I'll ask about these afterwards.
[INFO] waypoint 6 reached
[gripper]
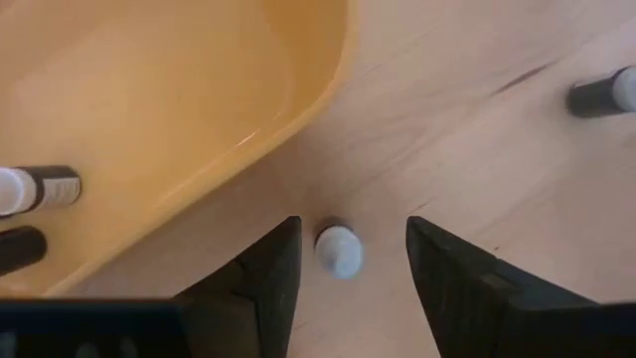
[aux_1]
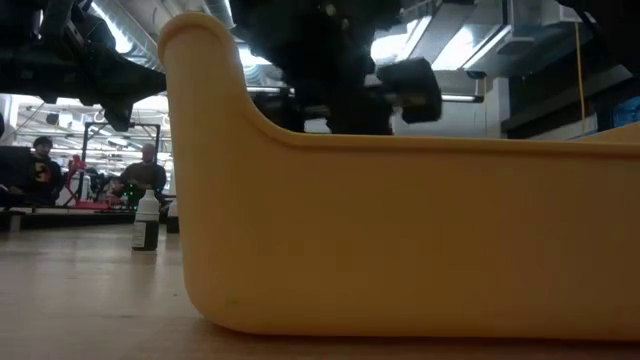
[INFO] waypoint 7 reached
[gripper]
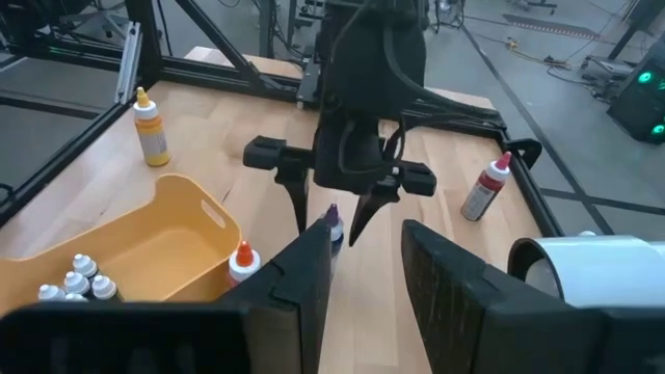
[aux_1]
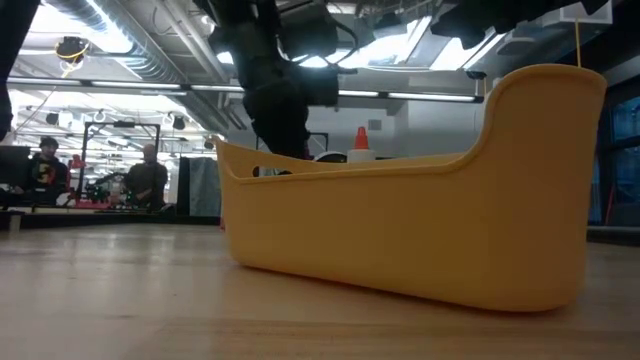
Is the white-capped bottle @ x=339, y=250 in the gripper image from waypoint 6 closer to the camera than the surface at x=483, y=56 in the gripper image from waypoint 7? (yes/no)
yes
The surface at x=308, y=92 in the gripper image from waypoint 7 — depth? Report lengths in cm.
68.0 cm
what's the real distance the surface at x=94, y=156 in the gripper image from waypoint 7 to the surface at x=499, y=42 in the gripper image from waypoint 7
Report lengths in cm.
470.0 cm
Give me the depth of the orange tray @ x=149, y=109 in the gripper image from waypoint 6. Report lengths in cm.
14.5 cm
